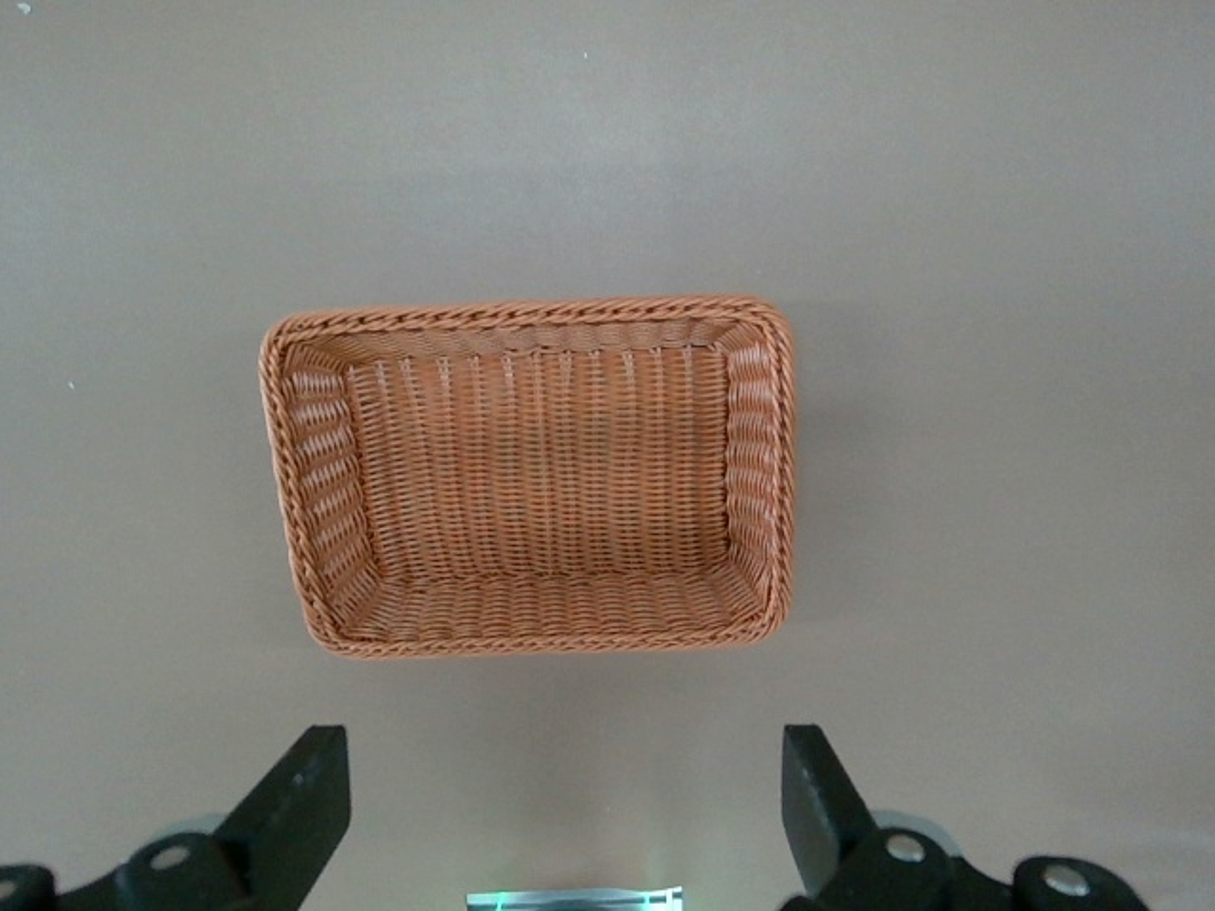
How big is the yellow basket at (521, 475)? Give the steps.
True size ≈ 33.8 cm
Edges: (280, 486), (790, 468)
Apparent size = √((790 - 280)² + (486 - 468)²) = 510 px
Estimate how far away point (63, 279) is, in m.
0.51
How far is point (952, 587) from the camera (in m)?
0.57
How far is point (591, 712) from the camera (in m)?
0.60
